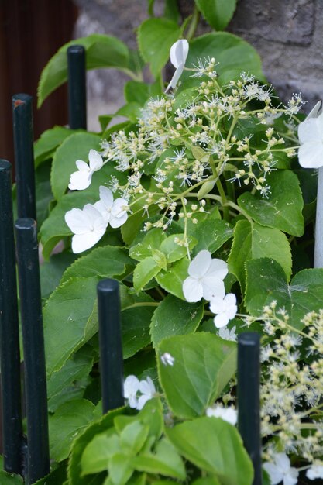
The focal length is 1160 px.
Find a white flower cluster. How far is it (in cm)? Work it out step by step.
Pixel: (210, 287)
Endpoints: (196, 256), (227, 324)
Span in pixels = sqrt((227 - 196)^2 + (324 - 256)^2) = 75 px
True span ≈ 4.8 cm
Distance from the camera = focal length * true span / span in pixels = 1160 * 4.8 / 75 = 74.2 cm
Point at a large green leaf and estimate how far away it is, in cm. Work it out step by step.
Pixel: (94, 60)
Endpoints: (39, 80), (123, 43)
Span in pixels = sqrt((123 - 39)^2 + (80 - 43)^2) = 92 px
True span ≈ 7.9 cm
Distance from the camera = focal length * true span / span in pixels = 1160 * 7.9 / 92 = 99.6 cm
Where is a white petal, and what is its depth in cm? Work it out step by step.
Pixel: (85, 241)
Endpoints: (72, 248), (104, 231)
Span in pixels = sqrt((104 - 72)^2 + (248 - 231)^2) = 36 px
True span ≈ 2.5 cm
Distance from the camera = focal length * true span / span in pixels = 1160 * 2.5 / 36 = 80.6 cm
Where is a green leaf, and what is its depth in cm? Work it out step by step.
Pixel: (69, 320)
Endpoints: (49, 375), (84, 278)
Span in pixels = sqrt((84 - 49)^2 + (375 - 278)^2) = 103 px
True span ≈ 7.0 cm
Distance from the camera = focal length * true span / span in pixels = 1160 * 7.0 / 103 = 78.8 cm
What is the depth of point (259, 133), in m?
0.821
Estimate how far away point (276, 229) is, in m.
0.779
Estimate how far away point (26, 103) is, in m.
0.831
